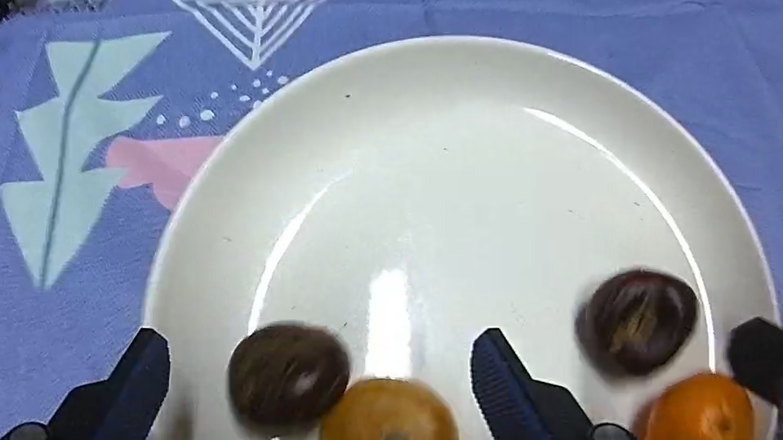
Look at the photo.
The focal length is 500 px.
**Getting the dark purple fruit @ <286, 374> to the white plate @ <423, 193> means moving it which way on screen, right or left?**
Right

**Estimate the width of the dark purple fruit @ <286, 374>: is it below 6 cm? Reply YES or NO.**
YES

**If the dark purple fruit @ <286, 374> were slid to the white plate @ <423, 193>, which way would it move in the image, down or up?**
Up

